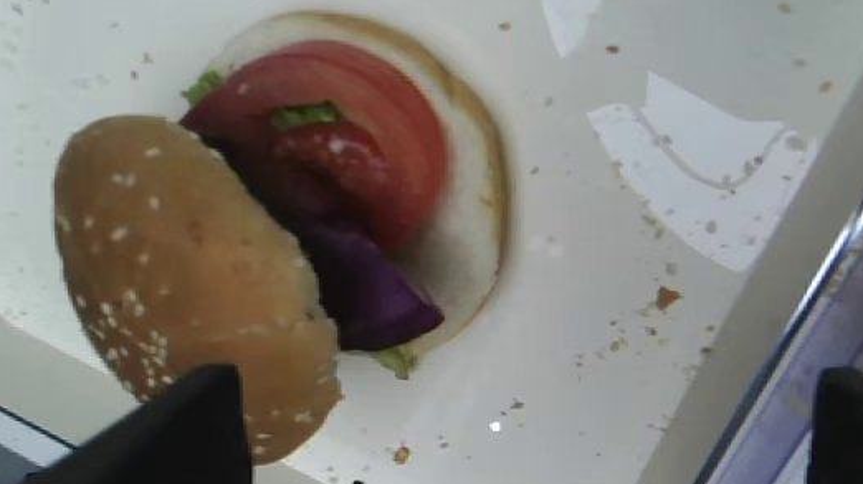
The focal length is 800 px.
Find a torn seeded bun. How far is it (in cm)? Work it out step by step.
Pixel: (185, 279)
Edges: (63, 153), (316, 430)
Apparent span = √((316 − 63)² + (430 − 153)²) = 375 px
True span ≈ 8.1 cm
Distance = focal length × true span / apparent span = 800 × 8.1 / 375 = 17.3 cm
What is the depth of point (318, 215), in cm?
18.5
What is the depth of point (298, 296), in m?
0.16
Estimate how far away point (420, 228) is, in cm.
20.3
